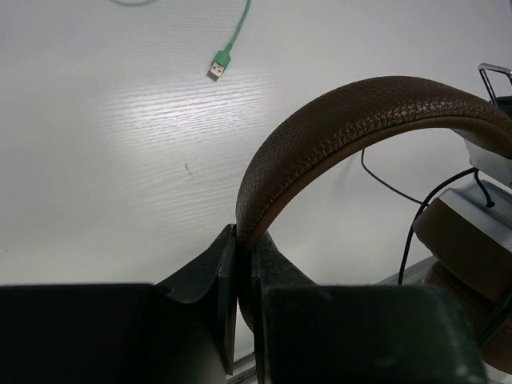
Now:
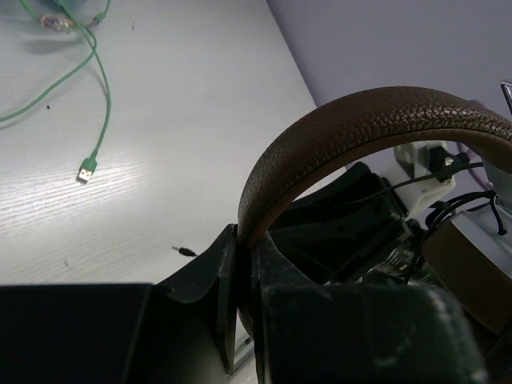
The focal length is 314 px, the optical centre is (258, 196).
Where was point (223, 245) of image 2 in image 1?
on the gripper
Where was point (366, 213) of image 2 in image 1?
moved
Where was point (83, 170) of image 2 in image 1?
[215, 65]
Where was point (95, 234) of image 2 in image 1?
[219, 140]
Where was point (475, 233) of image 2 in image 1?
moved
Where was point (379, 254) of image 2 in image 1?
out of view
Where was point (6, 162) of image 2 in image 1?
[142, 43]
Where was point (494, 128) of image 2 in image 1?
moved
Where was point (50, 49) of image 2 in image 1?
out of view
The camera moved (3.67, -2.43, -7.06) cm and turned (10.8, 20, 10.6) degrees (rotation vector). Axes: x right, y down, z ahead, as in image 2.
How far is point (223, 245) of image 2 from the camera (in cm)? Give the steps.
Match in image 1: it moves with the camera, so can't triangulate
Estimated depth ≈ 11.3 cm
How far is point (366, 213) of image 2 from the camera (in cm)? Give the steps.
Match in image 1: it moved, so can't triangulate
Estimated depth ≈ 25.2 cm
